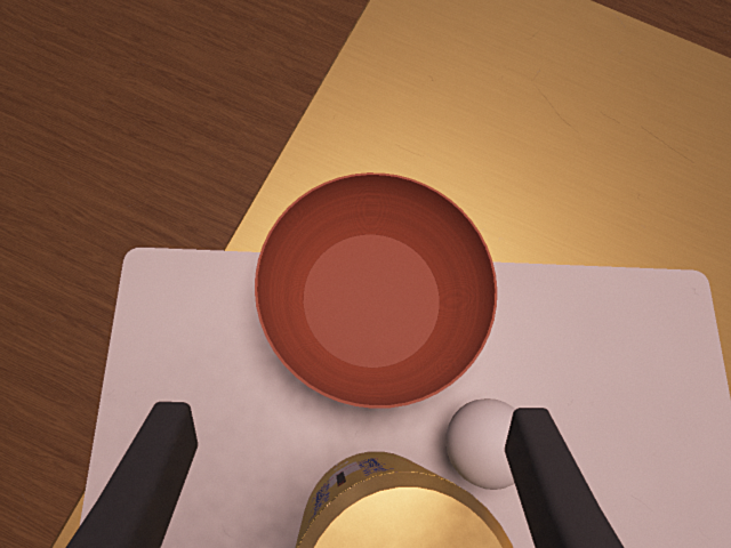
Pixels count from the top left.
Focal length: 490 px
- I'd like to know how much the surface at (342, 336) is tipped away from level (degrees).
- 0°
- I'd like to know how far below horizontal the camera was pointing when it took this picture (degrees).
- 73°
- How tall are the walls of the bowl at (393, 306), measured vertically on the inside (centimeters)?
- 3.4 cm
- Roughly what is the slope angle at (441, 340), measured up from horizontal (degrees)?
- 51°
